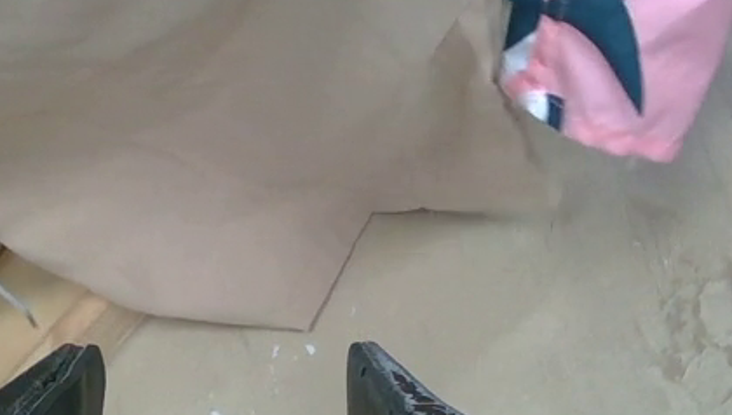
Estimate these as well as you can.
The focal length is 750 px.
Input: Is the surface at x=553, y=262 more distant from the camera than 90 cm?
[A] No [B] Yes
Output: A
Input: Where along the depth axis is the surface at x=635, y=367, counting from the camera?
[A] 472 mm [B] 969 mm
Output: A
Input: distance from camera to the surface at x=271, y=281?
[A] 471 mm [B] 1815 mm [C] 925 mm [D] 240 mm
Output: A
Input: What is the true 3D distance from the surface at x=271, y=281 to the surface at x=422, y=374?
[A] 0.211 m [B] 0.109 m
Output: B
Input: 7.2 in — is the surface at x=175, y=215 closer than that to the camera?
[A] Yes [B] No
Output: B
